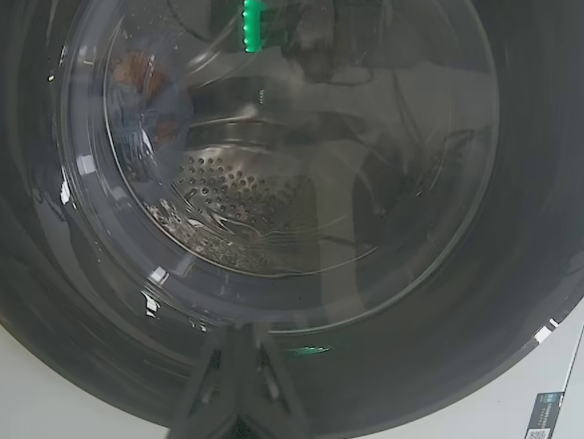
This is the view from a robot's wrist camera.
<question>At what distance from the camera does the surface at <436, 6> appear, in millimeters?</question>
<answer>325 millimeters.</answer>
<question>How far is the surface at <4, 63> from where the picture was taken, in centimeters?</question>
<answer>30 centimeters.</answer>
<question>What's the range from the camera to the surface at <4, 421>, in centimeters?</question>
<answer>45 centimeters.</answer>
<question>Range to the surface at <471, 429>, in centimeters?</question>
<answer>44 centimeters.</answer>
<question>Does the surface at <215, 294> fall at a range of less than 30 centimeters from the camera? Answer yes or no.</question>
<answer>No.</answer>
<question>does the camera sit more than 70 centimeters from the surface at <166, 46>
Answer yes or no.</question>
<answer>No.</answer>
